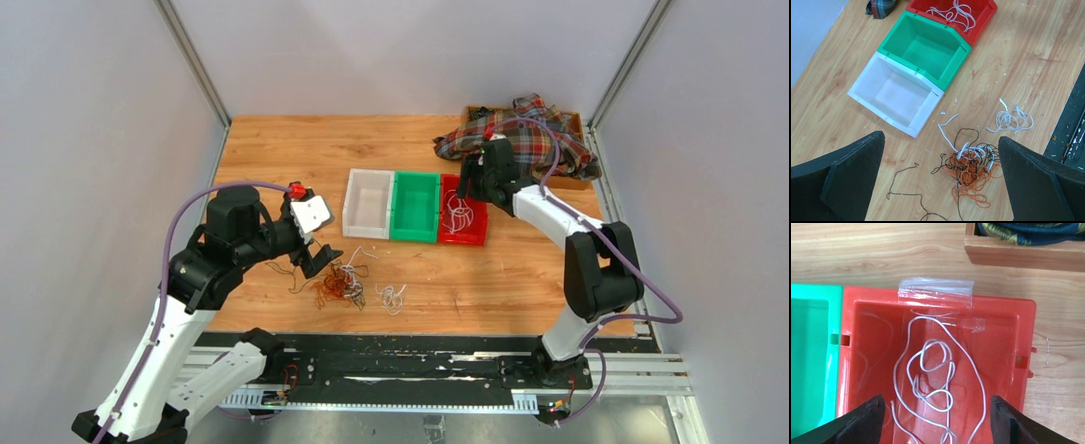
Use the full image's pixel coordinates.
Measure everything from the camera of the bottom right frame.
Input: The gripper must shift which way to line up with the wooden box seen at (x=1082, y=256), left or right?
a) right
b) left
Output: a
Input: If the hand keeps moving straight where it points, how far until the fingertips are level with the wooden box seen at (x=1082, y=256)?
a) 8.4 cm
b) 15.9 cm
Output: a
